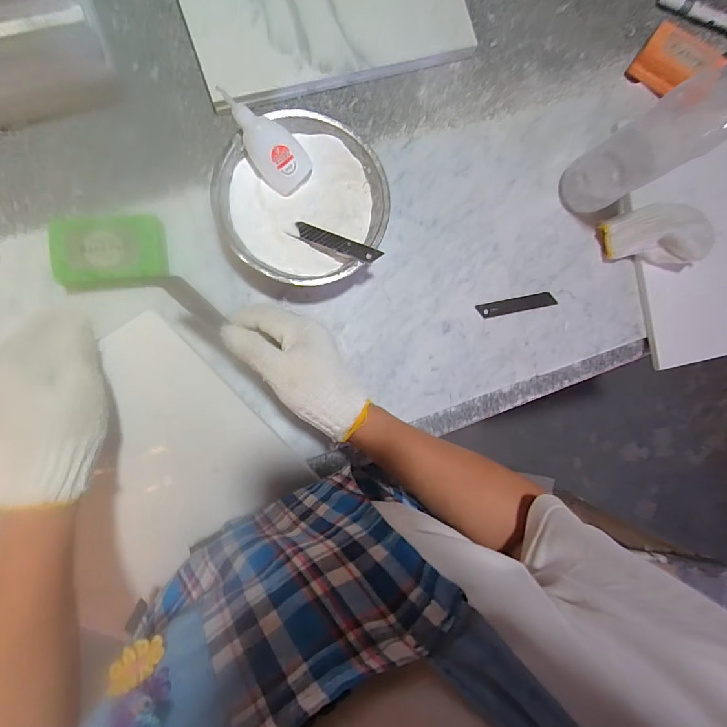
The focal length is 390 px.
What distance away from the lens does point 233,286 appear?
1.339ft

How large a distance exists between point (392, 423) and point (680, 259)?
1.333 feet

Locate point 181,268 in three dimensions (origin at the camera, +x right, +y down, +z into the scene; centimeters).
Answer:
(-18.5, -9.7, 39.6)

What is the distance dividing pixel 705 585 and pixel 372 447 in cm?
71.1

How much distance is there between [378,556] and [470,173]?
0.420m

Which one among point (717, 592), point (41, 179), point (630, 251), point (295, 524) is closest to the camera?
point (295, 524)

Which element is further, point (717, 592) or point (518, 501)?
point (717, 592)

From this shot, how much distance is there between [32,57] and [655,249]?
65.5 centimetres

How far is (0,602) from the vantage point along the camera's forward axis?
24.0cm

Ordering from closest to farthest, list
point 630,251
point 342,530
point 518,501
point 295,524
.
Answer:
point 342,530
point 295,524
point 518,501
point 630,251

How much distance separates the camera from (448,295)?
0.445 m

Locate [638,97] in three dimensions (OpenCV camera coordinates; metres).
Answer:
(0.338, -0.327, 0.480)

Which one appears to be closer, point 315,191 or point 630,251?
point 315,191

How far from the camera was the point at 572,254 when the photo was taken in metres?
0.470

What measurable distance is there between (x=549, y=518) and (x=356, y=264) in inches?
10.66

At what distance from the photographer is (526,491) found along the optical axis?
0.335 m

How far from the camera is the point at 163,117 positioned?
0.410 metres

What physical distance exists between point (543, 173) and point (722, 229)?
0.497m

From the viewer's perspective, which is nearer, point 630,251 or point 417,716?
point 417,716

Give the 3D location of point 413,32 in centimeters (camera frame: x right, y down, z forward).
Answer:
(5.7, -37.5, 44.1)

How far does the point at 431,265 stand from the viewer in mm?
444

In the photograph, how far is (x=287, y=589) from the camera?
19.6 centimetres

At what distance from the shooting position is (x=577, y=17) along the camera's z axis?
0.485 meters
